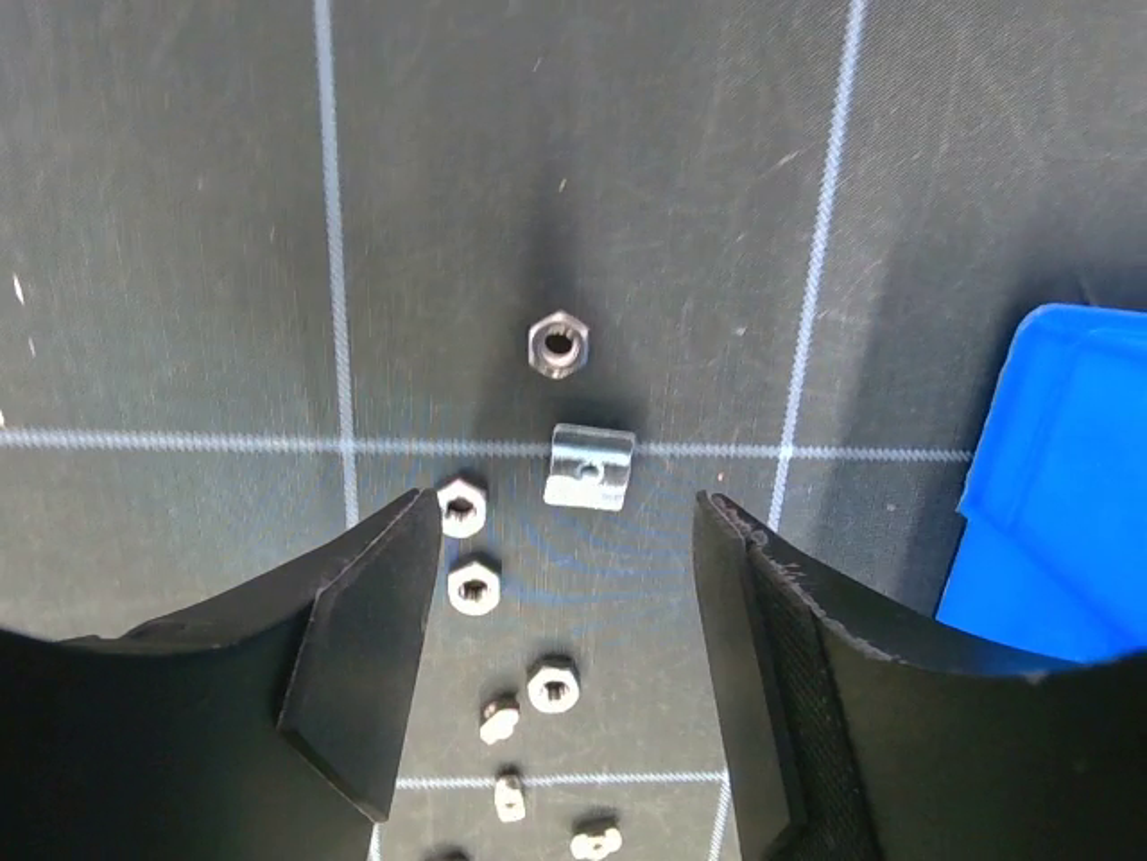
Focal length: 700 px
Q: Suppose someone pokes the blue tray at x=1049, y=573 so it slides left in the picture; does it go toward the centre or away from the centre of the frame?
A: Toward the centre.
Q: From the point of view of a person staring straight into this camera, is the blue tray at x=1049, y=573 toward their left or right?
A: Left.
